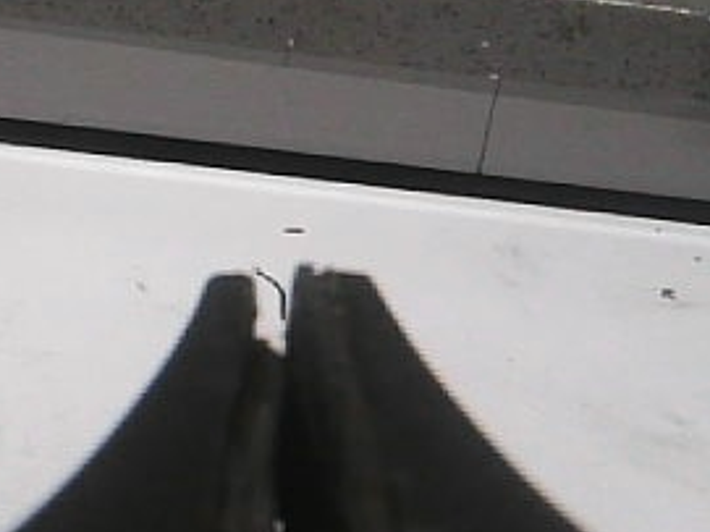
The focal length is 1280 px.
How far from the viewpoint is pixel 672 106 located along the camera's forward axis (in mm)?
530

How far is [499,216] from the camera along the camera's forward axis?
53.9cm

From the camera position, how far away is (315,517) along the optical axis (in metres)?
0.098

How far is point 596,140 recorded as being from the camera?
0.543 m

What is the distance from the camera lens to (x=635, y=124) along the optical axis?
1.762ft

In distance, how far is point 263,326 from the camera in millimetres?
445

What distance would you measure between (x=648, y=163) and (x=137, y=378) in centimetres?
25.0

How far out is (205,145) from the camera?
1.773 ft

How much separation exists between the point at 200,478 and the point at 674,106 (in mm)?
472

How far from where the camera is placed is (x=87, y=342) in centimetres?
42.2

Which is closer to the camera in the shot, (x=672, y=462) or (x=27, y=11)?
(x=672, y=462)

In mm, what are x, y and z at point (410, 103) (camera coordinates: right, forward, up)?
(23, 530, 67)

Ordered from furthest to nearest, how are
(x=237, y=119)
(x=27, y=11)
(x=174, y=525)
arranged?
1. (x=237, y=119)
2. (x=27, y=11)
3. (x=174, y=525)

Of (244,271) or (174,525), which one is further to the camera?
(244,271)

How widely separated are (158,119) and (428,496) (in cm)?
46.1

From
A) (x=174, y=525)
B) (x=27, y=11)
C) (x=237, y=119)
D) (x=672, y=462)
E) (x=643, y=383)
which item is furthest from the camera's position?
(x=237, y=119)

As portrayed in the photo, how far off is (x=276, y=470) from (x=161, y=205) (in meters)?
0.409

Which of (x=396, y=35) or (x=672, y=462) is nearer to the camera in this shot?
(x=672, y=462)

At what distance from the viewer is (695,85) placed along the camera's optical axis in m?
0.523

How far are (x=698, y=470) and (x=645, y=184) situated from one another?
16.8cm

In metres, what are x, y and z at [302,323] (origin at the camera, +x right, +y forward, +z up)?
(-0.005, 0.112, -0.005)

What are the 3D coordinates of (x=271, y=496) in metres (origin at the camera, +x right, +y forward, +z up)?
(-0.006, 0.093, -0.016)

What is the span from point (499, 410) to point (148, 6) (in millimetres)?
206
